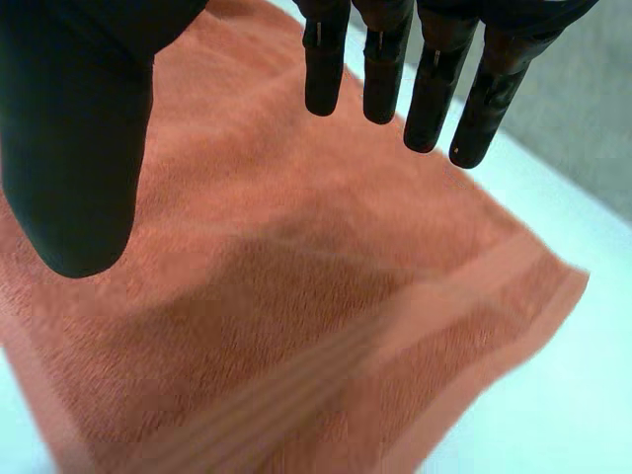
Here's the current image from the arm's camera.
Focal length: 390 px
1. Identify the one closer to the camera: the spot at (x=626, y=260) or the spot at (x=553, y=257). Answer in a sentence.
Of the two, the spot at (x=626, y=260) and the spot at (x=553, y=257), the one nearest the camera is the spot at (x=553, y=257).
2. What depth does the camera see the spot at (x=609, y=94) at? Tell me briefly.
The depth of the spot at (x=609, y=94) is 52.8 centimeters.
3. Ranking the spot at (x=620, y=293) and the spot at (x=630, y=247) by distance from the camera, which comes out farther? Answer in a sentence.
From the camera's viewpoint, the farther of the spot at (x=620, y=293) and the spot at (x=630, y=247) is the spot at (x=630, y=247).
4. How far does the spot at (x=620, y=293) sit from the spot at (x=609, y=94)? Answer in a sentence.
A string stretched from the spot at (x=609, y=94) to the spot at (x=620, y=293) would measure 30.3 centimeters.
5. What's the spatial distance between the spot at (x=630, y=301) and the spot at (x=626, y=260)? Answer in a sentence.
distance from the spot at (x=630, y=301) to the spot at (x=626, y=260) is roughly 10.4 centimeters
6. Need depth of the spot at (x=465, y=193) from the camera. Answer in a sentence.
Judging by eye, the spot at (x=465, y=193) is 38.7 centimeters from the camera.
